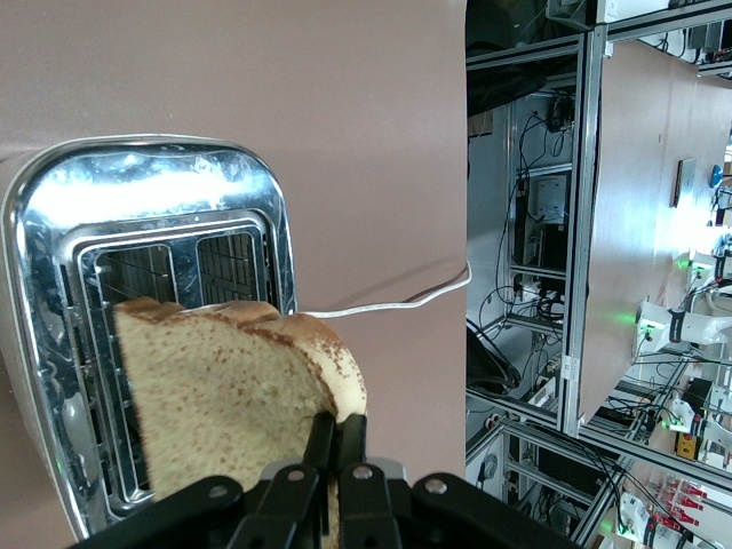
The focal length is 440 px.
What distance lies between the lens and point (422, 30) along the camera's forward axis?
62.4cm

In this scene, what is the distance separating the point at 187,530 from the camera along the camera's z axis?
3.82 inches

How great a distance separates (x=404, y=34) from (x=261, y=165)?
434 millimetres

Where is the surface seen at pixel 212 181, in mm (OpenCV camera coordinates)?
(-89, -54, 250)

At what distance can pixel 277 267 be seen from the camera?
0.949 feet

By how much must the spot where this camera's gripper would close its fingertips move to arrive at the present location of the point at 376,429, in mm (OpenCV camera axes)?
(23, 175, 513)

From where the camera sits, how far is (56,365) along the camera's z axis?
21.1cm

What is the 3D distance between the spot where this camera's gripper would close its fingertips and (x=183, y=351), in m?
0.075

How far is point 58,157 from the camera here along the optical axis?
0.203m

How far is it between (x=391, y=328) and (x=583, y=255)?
878 mm

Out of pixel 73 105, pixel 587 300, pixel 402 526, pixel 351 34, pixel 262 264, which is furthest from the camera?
pixel 587 300

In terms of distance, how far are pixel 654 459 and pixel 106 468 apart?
159.1 cm

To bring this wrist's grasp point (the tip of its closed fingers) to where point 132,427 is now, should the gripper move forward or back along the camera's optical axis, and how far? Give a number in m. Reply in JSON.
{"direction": "forward", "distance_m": 0.077}

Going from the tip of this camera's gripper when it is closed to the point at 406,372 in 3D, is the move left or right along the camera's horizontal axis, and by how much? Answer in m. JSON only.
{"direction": "right", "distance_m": 0.071}

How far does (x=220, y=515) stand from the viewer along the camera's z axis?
4.08 inches

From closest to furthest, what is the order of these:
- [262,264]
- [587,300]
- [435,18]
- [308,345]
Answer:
[308,345] → [262,264] → [435,18] → [587,300]

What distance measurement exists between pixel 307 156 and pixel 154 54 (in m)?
0.183

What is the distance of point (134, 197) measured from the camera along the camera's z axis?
22.3 cm

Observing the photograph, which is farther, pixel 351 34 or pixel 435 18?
pixel 435 18

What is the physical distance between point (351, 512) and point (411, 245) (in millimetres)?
590

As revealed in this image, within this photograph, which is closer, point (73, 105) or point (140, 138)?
point (140, 138)

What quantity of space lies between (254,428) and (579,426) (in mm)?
1522

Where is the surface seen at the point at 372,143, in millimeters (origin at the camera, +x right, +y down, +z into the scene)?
(5, -176, 586)

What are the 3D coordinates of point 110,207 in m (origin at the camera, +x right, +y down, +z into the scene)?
(-0.127, -0.034, 0.216)

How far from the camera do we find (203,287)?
0.274 m

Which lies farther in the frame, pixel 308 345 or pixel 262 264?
pixel 262 264

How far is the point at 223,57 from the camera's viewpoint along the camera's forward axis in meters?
0.428
